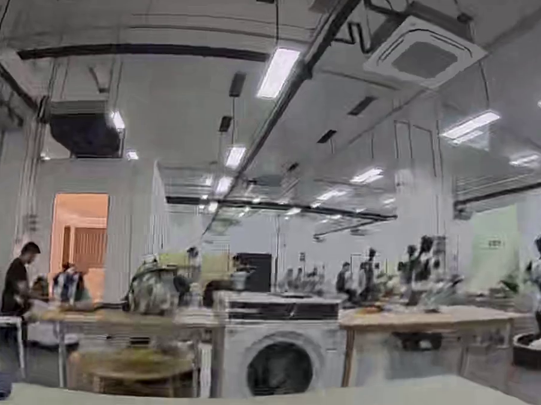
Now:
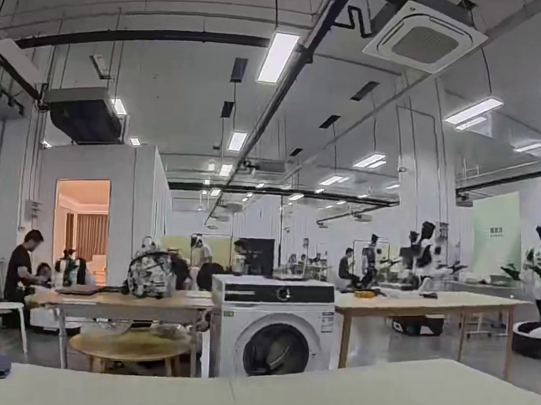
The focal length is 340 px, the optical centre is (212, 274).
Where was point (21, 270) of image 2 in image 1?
[18, 284]
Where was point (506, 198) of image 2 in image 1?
[504, 211]
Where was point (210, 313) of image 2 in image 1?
[213, 331]
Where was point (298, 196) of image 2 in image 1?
[295, 211]
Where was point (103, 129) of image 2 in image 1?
[102, 143]
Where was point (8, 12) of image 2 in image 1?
[9, 23]
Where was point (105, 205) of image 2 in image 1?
[103, 219]
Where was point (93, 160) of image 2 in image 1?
[92, 173]
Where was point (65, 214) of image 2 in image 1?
[63, 227]
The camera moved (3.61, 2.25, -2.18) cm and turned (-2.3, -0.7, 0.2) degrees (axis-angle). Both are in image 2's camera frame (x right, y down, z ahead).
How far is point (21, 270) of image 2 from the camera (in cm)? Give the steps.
Same point in image 1: (18, 284)
Lens distortion: too large to triangulate
Estimated depth ≈ 355.1 cm
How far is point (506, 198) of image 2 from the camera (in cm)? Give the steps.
Same point in image 1: (504, 211)
Lens distortion: too large to triangulate
Estimated depth ≈ 379.6 cm
